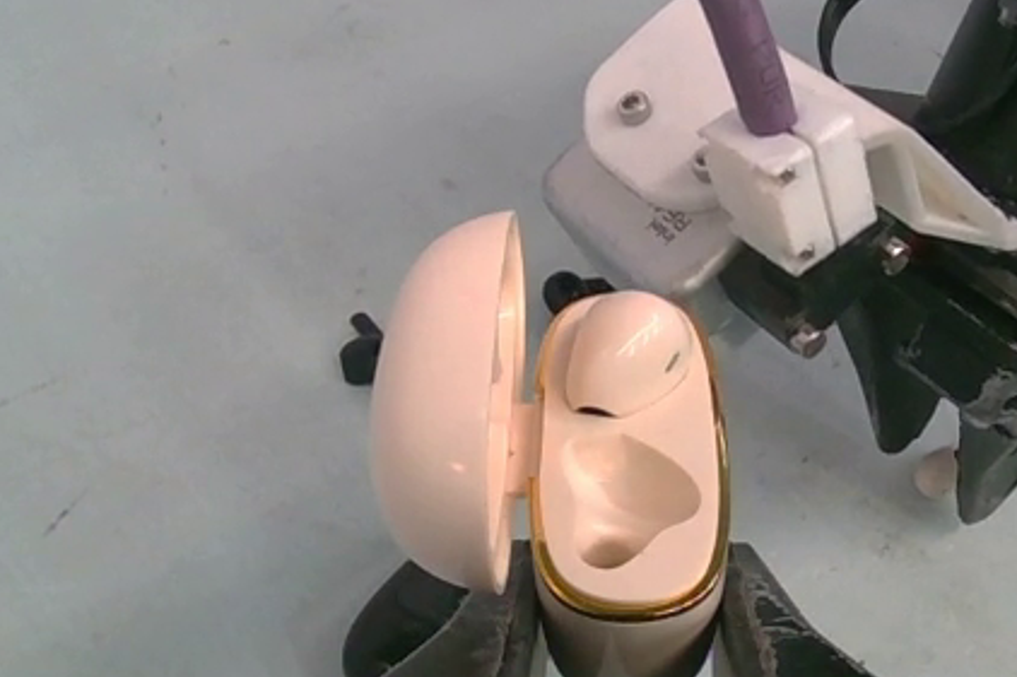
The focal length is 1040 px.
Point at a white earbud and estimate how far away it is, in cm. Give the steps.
Location: (632, 340)
Opposite edges: (572, 346), (688, 362)
Size in pixels = √((688 − 572)² + (362 − 346)²) = 117 px
Actual size ≈ 1.4 cm
Distance = focal length × actual size ÷ size in pixels = 1040 × 1.4 ÷ 117 = 12.4 cm
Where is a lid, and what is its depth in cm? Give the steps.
Location: (449, 372)
Opposite edges: (372, 402), (514, 402)
Size in pixels = 514 − 372 = 142 px
Actual size ≈ 1.5 cm
Distance = focal length × actual size ÷ size in pixels = 1040 × 1.5 ÷ 142 = 11.0 cm
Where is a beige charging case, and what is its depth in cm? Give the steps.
Location: (618, 480)
Opposite edges: (380, 356), (723, 552)
Size in pixels = √((723 − 380)² + (552 − 356)²) = 395 px
Actual size ≈ 4.3 cm
Distance = focal length × actual size ÷ size in pixels = 1040 × 4.3 ÷ 395 = 11.3 cm
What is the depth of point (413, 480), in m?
0.104
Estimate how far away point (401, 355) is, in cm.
11.1
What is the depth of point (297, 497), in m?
0.299
